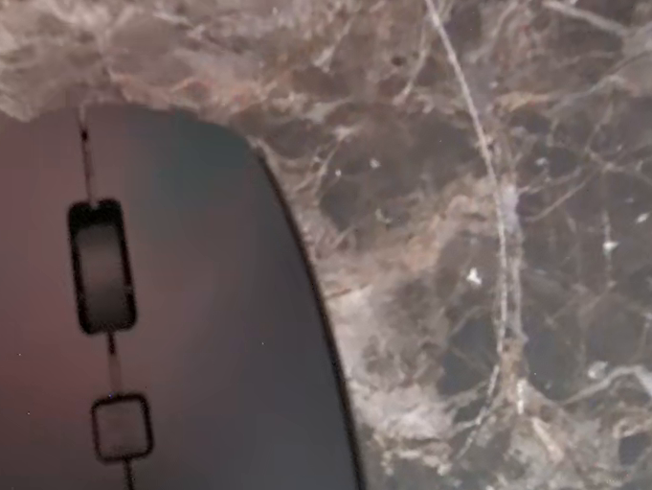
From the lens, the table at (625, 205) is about fifteen centimetres away.
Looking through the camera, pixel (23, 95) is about eleven centimetres away.
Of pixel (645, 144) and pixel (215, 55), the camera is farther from pixel (645, 144).
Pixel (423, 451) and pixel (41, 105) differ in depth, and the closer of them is pixel (41, 105).
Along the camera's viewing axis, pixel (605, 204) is fourteen centimetres out.
